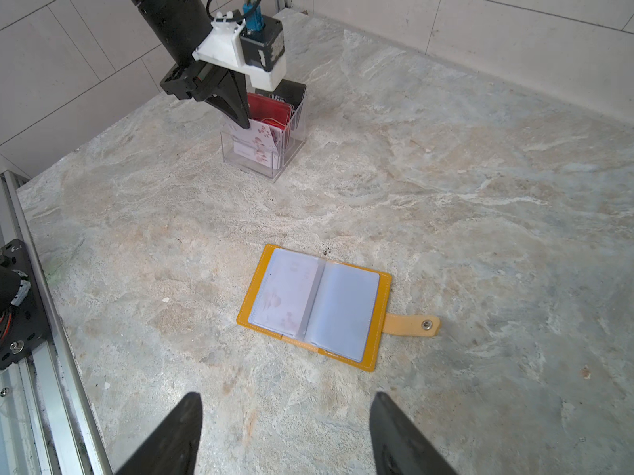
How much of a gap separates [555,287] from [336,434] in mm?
269

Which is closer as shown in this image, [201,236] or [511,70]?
[201,236]

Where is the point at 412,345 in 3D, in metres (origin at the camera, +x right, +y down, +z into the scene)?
(0.097, 0.107, 0.290)

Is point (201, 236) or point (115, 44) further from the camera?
point (115, 44)

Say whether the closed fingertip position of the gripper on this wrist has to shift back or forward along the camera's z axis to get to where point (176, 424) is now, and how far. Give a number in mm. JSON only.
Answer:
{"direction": "back", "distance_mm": 23}

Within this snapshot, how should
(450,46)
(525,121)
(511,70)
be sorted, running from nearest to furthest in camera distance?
(525,121)
(511,70)
(450,46)

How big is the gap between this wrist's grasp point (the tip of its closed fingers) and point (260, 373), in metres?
0.213

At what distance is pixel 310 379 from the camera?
0.903 feet

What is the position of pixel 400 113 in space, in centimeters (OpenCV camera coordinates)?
(12.9, -18.4, 46.4)

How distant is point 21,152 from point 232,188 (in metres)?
0.483

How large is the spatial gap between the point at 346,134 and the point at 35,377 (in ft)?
1.771

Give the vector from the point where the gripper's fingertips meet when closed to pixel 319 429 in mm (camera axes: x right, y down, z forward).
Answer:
(16, 119, 164)

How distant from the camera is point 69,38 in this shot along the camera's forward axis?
0.464 metres

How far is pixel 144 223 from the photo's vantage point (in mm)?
390

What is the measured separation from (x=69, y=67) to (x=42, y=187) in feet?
0.740

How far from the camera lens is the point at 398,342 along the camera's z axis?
11.48 inches

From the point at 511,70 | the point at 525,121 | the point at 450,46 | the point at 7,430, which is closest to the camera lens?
the point at 7,430

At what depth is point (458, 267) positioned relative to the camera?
330 mm

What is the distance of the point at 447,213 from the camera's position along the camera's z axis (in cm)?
36.7

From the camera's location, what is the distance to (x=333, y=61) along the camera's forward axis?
55.2 centimetres

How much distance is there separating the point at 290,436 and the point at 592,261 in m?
0.362

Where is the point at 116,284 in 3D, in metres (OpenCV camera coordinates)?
(-0.286, 0.062, 0.340)

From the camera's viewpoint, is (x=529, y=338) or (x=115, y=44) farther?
(x=115, y=44)

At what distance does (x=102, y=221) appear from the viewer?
39.7 cm

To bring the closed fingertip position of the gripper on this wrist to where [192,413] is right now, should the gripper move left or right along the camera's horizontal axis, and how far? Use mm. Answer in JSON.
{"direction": "left", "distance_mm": 24}

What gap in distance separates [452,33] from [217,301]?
1.873 ft

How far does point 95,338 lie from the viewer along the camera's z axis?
30.4 cm
